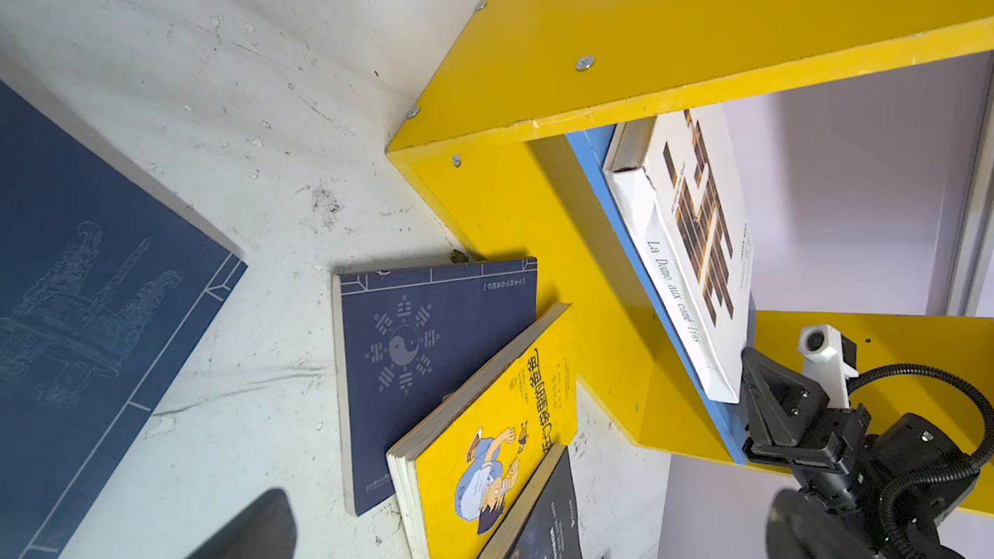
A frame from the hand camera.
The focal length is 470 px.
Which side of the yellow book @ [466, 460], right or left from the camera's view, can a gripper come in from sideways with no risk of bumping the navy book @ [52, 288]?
Right.
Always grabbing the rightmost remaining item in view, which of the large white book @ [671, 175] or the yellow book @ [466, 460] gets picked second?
The yellow book.
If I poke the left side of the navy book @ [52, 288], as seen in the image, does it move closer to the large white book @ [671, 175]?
Yes.
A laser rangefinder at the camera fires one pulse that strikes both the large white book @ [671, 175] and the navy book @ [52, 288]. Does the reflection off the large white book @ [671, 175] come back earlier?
No.
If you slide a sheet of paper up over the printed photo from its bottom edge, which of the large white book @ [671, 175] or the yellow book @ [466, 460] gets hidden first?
The yellow book.
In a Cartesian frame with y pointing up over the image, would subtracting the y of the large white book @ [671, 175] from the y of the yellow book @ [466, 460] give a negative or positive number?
Negative.
